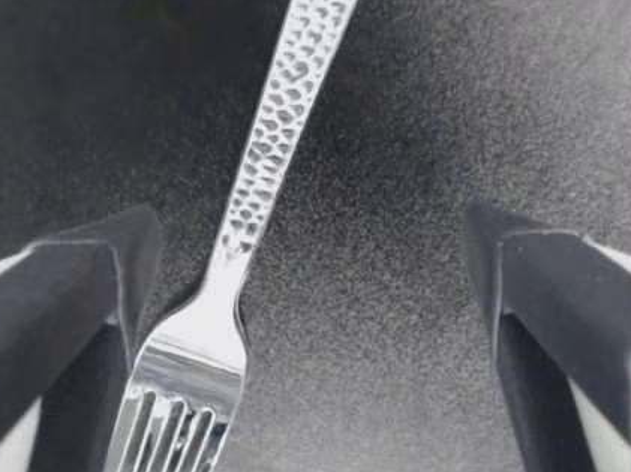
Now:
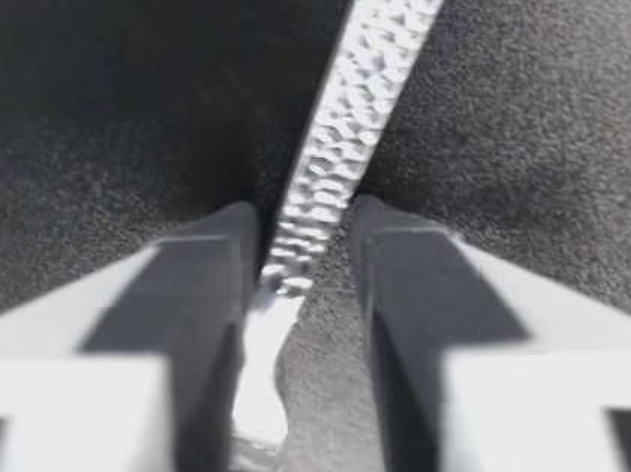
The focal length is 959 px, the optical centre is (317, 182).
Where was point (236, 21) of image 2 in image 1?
[232, 55]
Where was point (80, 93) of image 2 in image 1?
[115, 110]
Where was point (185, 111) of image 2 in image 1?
[194, 123]
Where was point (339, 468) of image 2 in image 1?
[317, 407]
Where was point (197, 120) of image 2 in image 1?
[203, 130]
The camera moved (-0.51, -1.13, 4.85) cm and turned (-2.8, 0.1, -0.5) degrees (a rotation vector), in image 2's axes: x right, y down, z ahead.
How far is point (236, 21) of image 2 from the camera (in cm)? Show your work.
Same point in image 1: (232, 55)
Lens distortion: small
With the camera's turn undone = (232, 55) rotated by (2.8, -0.1, 0.5) degrees = (231, 6)
Shift in y = 6 - 21 = -15 px
Pixels from centre = 6 - 182 = -176 px
Depth = (focal length × move down - pixels from centre × move ahead) / shift = (959 × (-1.13) - (-176) × 4.85) / (-15) = (-1083.67 - (-853.6)) / (-15) = -230.07 / (-15) = 15.3 cm
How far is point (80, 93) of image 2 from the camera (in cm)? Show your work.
Same point in image 1: (115, 110)
Lens distortion: small
With the camera's turn undone = (115, 110) rotated by (2.8, -0.1, 0.5) degrees = (113, 61)
Shift in x = 113 - 80 = 33 px
Pixels from centre = 113 - 317 = -204 px
Depth = (focal length × move right - pixels from centre × move ahead) / shift = (959 × (-0.51) - (-204) × 4.85) / 33 = (-489.09 - (-989.4)) / 33 = 500.31 / 33 = 15.2 cm
